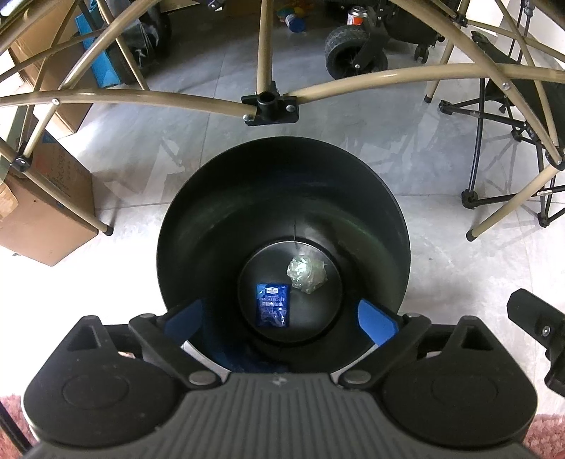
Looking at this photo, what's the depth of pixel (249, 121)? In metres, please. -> Somewhere near 0.219 metres.
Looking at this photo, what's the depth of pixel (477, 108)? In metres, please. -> Somewhere near 0.607 metres.
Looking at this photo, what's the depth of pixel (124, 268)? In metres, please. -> Somewhere near 0.503 metres.
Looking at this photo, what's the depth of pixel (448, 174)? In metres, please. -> Somewhere near 0.535 metres.
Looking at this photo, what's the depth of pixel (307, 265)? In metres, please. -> Somewhere near 0.433 metres.
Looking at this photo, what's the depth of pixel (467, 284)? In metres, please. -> Somewhere near 0.446 metres.
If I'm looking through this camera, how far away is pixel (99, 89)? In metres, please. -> It's roughly 0.168 metres from the lens.
